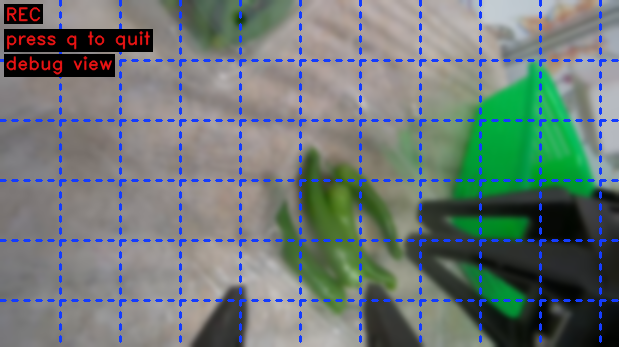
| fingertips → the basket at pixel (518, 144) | 13.5 in. |
